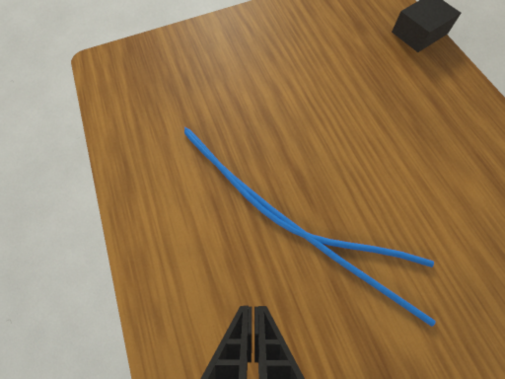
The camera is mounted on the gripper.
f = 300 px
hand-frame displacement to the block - 15.6 cm right, then 15.5 cm up, then 20.5 cm forward
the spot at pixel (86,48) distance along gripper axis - 23.4 cm
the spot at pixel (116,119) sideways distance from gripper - 12.4 cm left
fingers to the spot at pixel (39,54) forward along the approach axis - 23.0 cm
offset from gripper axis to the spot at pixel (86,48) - 17.3 cm left, then 13.9 cm up
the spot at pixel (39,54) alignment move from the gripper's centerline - 22.0 cm left, then 13.3 cm up
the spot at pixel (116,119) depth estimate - 27.3 cm
